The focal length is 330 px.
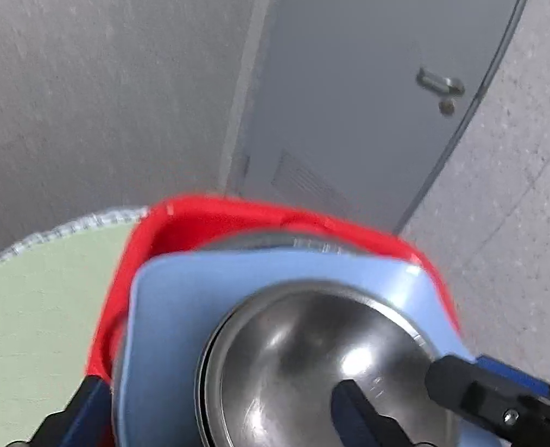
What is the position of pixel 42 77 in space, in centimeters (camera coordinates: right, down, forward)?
(-59.5, -42.9, 69.0)

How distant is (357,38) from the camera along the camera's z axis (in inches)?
34.61

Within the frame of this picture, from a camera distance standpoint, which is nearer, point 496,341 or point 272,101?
point 496,341

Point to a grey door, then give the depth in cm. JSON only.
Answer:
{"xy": [375, 75], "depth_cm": 88.5}

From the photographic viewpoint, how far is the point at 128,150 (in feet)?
3.57

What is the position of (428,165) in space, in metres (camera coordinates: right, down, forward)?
(0.423, -0.170, 0.855)

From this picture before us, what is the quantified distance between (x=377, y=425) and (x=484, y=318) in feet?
3.18

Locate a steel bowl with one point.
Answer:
[304, 391]

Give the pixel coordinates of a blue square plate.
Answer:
(182, 311)

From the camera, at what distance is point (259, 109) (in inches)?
51.36

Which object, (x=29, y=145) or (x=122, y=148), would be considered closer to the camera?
(x=29, y=145)

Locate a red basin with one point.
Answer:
(175, 222)

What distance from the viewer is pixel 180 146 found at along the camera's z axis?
1273mm

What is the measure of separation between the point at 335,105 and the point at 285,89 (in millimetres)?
225

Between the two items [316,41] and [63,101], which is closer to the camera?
[63,101]

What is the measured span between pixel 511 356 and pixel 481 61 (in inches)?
30.96

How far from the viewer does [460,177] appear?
79.0 centimetres

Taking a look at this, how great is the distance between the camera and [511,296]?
738mm

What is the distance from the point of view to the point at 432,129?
2.653ft

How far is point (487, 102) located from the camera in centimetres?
66.3

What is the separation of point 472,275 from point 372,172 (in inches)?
16.81
